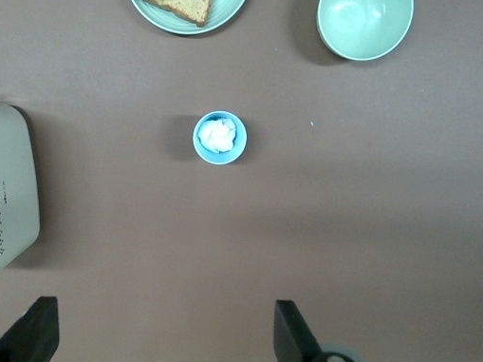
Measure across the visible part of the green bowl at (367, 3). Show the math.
Real size ≈ 13.3 cm
Edge pixels: (318, 10), (413, 10)
Size in pixels = 413 - 318 = 95 px
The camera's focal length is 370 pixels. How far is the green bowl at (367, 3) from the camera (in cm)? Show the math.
Distance = focal length * real size / size in pixels = 370 * 13.3 / 95 = 51.8 cm
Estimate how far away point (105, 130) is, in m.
0.617
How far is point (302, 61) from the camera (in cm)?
58.7
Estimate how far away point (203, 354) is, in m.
0.692
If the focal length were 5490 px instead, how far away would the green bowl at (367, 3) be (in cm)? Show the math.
Distance = focal length * real size / size in pixels = 5490 * 13.3 / 95 = 768.6 cm
